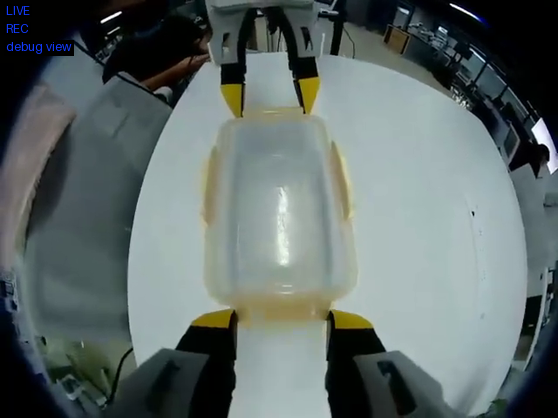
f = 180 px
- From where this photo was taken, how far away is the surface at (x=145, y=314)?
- The depth is 6.6 inches.
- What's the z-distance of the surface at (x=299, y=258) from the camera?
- Roughly 6.4 inches.
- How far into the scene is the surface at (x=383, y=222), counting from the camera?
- 7.9 inches or so.
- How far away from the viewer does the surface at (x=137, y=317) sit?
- Estimated at 6.5 inches.
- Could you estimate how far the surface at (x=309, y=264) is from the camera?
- About 6.3 inches from the camera.
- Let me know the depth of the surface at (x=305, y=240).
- Roughly 6.6 inches.
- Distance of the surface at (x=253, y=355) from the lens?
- I'd estimate 6.3 inches.
